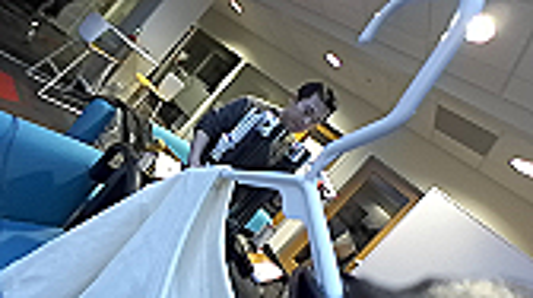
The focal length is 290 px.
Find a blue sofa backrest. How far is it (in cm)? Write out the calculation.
Pixel: (46, 160)
Edges: (36, 219), (51, 132)
Span in pixels = √((51 - 36)² + (219 - 132)²) = 88 px
Physical span ≈ 30.1 cm
Distance = focal length × physical span / span in pixels = 290 × 30.1 / 88 = 99.2 cm
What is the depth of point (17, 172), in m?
0.87
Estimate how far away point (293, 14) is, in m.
3.23
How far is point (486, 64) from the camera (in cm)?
221.9
